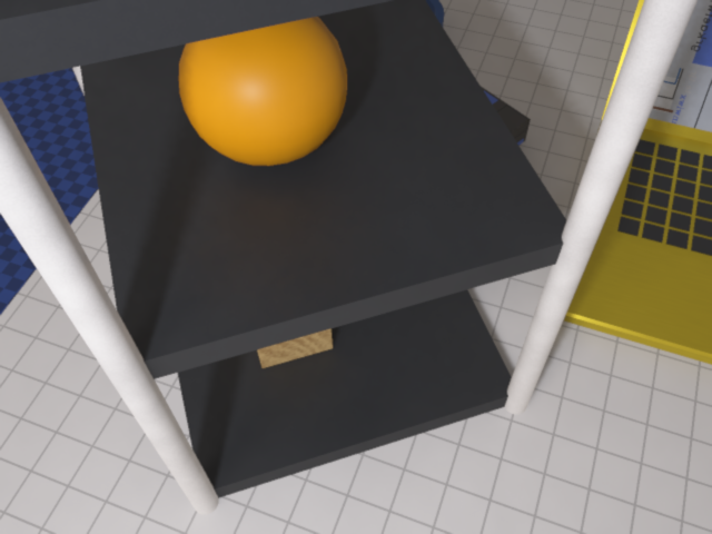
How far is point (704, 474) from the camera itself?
0.472 meters

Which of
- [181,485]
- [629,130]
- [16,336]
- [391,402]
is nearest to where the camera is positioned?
[629,130]

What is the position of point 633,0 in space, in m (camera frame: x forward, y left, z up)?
(0.775, -0.301, 0.289)

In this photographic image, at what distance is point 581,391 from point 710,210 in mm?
202

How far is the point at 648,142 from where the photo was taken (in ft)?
2.073

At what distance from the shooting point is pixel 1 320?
21.69 inches

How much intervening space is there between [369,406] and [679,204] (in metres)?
0.315

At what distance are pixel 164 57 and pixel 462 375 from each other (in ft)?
0.938

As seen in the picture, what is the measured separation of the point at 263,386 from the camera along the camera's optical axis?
1.625 ft

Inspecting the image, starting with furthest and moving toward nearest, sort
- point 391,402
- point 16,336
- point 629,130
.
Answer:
point 16,336, point 391,402, point 629,130

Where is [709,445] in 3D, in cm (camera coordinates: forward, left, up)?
(48.3, -23.9, -12.1)

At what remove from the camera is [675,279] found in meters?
0.548

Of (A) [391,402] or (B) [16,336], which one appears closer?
(A) [391,402]

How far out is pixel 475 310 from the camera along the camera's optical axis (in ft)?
1.732

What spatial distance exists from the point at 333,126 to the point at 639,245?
1.049ft

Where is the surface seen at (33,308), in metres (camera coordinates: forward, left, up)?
(0.557, 0.251, -0.033)

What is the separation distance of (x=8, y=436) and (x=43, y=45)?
392 mm

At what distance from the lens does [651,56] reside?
9.91 inches

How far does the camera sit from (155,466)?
48.1cm

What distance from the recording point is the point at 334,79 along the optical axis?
0.341m

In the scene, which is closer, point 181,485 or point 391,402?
point 181,485

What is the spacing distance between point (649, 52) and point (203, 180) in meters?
0.224

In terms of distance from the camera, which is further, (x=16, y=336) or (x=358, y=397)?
(x=16, y=336)
